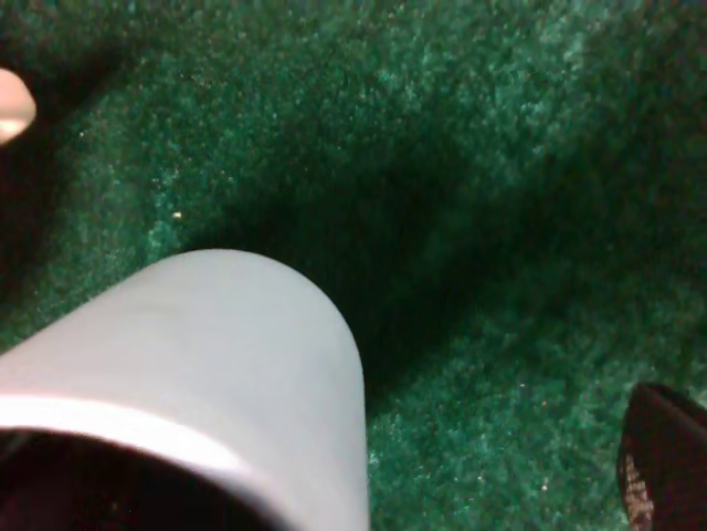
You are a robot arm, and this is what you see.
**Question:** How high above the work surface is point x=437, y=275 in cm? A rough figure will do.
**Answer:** 0 cm.

